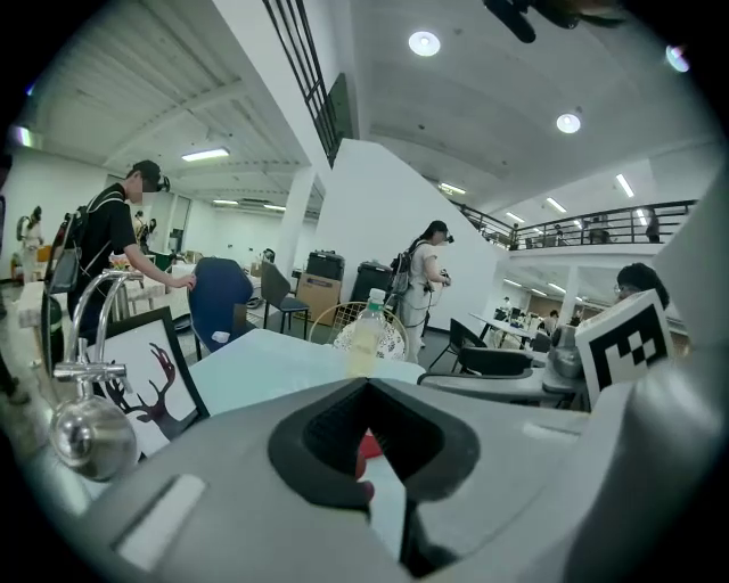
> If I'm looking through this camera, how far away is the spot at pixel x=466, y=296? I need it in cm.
319.7 centimetres
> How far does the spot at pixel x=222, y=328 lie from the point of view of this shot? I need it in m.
0.810 metres
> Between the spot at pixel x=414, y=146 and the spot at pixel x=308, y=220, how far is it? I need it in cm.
415.3 centimetres
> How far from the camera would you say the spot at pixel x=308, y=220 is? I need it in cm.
469.7 centimetres
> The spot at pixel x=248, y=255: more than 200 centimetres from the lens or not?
yes
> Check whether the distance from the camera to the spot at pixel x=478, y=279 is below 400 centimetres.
yes
